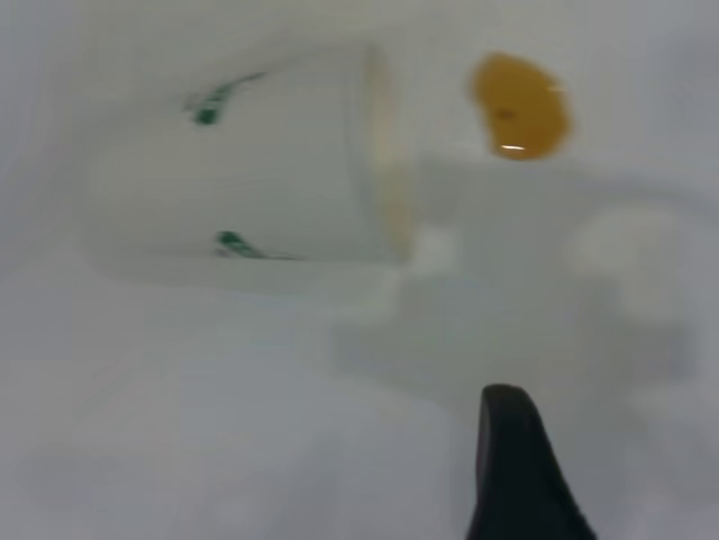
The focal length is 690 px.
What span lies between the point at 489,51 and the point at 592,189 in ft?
0.264

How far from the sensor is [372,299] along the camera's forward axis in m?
0.335

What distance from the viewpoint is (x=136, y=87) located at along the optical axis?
1.108 ft

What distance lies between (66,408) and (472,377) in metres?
0.206

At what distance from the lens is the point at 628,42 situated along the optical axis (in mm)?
318

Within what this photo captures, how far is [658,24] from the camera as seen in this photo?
0.316 metres

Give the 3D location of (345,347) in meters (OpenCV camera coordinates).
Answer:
(-0.011, 0.034, 0.337)

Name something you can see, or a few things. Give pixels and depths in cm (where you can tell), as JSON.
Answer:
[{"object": "stain", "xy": [519, 102], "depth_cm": 32.3}, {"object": "cup", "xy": [247, 169]}]

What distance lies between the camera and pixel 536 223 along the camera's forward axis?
325 mm

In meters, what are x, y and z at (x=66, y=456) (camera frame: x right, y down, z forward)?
(-0.154, 0.091, 0.356)

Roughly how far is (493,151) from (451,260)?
55mm

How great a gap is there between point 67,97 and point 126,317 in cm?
11.2

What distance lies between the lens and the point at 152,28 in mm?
336

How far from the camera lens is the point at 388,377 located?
1.103ft

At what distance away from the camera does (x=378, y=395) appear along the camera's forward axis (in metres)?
0.337
